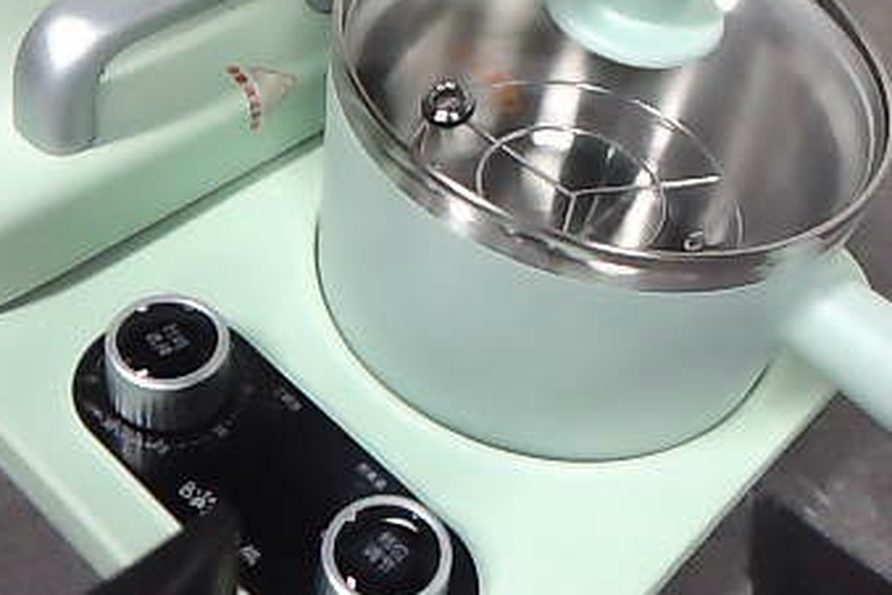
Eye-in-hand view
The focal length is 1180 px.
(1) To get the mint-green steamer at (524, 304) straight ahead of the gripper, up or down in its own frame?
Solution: down
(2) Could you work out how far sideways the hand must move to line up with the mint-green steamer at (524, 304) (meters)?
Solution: right: 0.008 m
